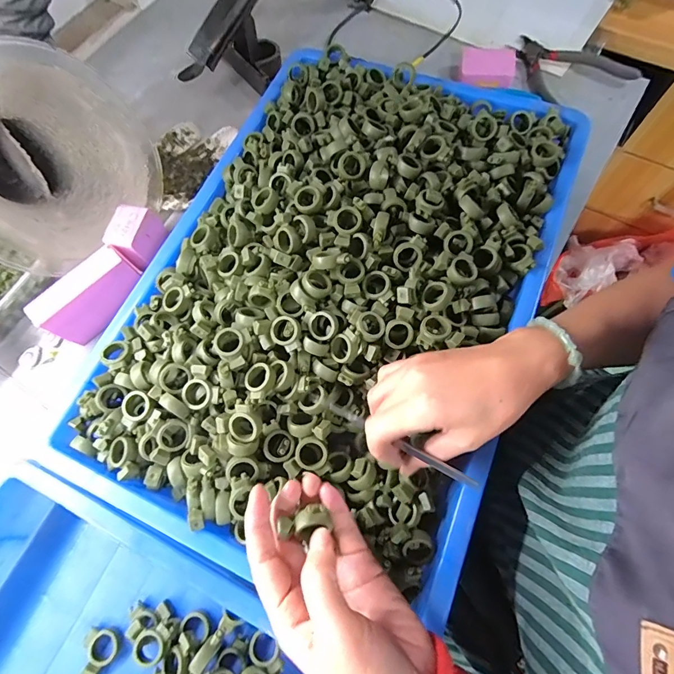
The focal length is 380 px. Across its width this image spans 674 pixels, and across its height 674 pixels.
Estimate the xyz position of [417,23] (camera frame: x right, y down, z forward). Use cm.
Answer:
(13.2, -51.5, 62.6)

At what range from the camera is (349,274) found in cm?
37.0

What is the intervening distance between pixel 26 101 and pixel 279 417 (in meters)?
0.44

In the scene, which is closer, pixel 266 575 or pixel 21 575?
pixel 266 575

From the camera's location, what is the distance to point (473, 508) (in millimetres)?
292

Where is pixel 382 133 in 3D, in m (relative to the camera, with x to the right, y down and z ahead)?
(0.047, -0.213, 0.400)

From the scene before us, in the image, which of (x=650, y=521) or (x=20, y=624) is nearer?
(x=650, y=521)

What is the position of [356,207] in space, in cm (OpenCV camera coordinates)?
(1.8, -12.3, 36.1)

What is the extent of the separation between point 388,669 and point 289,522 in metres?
0.10

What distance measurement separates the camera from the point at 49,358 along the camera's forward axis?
0.45 metres

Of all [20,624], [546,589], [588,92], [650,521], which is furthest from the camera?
[588,92]

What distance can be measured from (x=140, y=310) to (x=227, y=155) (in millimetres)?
214

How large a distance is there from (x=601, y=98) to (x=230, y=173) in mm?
539

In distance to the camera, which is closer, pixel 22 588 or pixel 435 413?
pixel 435 413

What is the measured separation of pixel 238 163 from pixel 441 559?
432mm

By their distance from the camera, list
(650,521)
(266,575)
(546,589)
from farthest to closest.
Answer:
(546,589)
(266,575)
(650,521)

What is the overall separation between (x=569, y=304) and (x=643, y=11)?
0.49 meters

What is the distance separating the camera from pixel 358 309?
343 millimetres

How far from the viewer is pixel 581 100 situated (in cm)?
54.8

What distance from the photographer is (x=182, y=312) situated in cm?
37.1

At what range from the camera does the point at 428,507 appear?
0.31 m

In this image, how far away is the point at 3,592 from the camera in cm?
37.3

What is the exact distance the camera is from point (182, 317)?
376 mm
